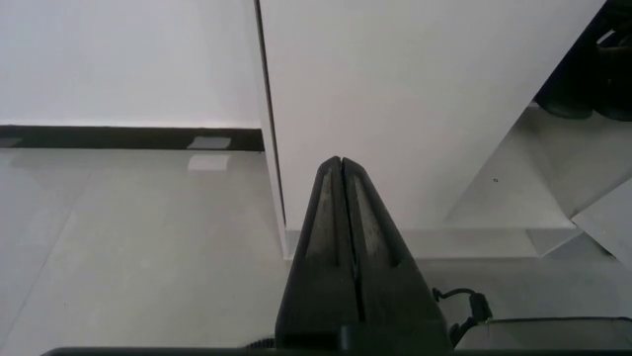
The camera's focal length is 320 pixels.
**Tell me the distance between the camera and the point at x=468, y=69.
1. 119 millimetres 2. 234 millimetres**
2

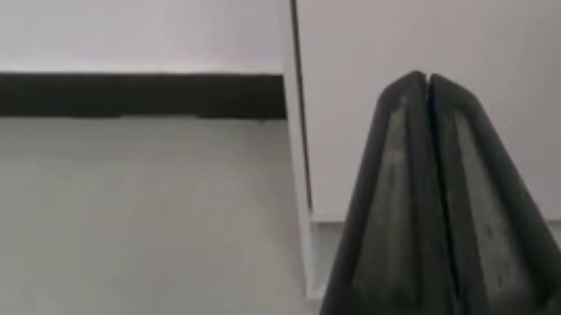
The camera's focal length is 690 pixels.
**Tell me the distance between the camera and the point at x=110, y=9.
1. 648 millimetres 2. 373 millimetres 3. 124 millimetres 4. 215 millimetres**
1

